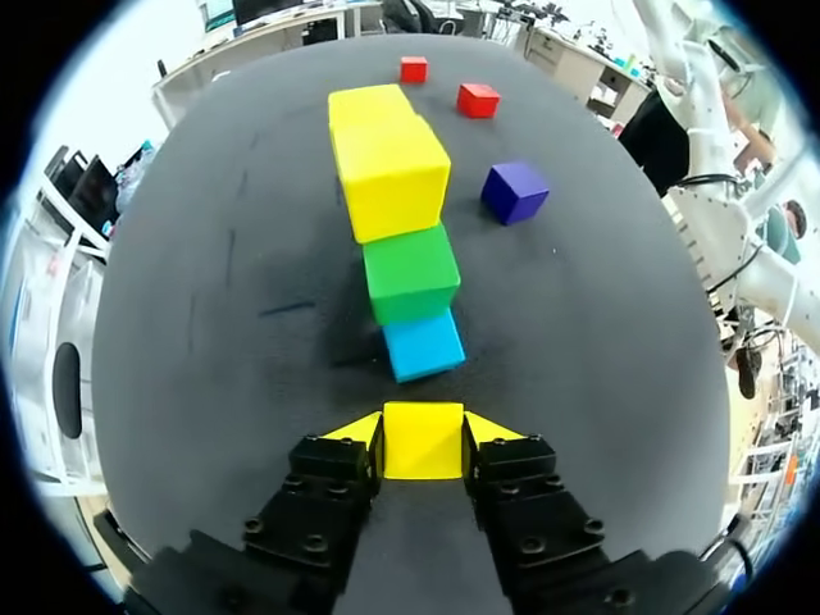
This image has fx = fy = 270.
After applying np.flipud to the image, which would appear lower, the yellow cube seen at <423, 432> or the green cube seen at <411, 268>?
=> The green cube.
Which of the yellow cube seen at <423, 432> or the purple cube seen at <516, 191> has the larger y coordinate if y increases downward in the image?
=> The yellow cube.
If you ran a tape measure from the lens to each object, which of the purple cube seen at <516, 191> or the yellow cube seen at <423, 432> would give the smaller reading?
=> The yellow cube.
